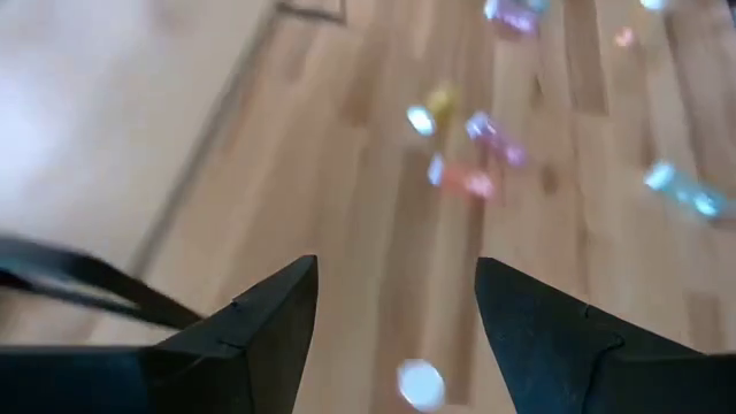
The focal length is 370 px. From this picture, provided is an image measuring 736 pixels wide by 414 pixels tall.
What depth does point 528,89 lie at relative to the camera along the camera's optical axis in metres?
0.433

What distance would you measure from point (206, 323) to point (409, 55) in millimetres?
445

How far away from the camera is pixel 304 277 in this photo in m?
0.088

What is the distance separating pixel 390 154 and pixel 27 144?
0.373 m

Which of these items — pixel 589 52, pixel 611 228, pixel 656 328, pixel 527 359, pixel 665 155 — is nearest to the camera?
pixel 527 359

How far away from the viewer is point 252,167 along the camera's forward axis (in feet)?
1.233

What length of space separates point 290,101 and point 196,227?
17.0cm

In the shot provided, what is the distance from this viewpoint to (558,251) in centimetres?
34.6

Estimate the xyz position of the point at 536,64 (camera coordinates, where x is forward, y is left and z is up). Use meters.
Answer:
(0.451, -0.202, 0.177)

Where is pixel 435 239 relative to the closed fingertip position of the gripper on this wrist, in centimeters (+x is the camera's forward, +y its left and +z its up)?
(23.8, -5.0, -0.8)

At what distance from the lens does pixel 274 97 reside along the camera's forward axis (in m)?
0.416

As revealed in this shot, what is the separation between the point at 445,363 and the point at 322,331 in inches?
4.09

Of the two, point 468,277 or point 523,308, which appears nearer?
point 523,308

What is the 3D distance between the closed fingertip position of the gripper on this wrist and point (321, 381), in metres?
0.223

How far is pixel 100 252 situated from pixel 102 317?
2.40 inches

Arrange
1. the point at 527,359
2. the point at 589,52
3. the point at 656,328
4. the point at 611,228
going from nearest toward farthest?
the point at 527,359 < the point at 656,328 < the point at 611,228 < the point at 589,52

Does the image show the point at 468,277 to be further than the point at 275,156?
No

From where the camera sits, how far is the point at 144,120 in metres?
0.397

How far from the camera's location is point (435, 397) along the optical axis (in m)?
0.291

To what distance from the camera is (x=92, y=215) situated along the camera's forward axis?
1.138 ft

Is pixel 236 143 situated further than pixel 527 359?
Yes

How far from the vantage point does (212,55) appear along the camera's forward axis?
0.442 m

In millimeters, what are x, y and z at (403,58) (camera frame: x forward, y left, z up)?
(450, -40, 184)

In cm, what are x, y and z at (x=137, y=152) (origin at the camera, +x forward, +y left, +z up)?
(37.9, 23.9, 5.9)

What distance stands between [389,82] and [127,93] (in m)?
0.295

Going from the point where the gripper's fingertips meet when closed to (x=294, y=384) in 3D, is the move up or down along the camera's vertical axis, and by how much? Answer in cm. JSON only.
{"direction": "down", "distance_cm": 2.1}

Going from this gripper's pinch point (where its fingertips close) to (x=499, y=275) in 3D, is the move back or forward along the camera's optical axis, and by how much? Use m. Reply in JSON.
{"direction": "back", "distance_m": 0.018}
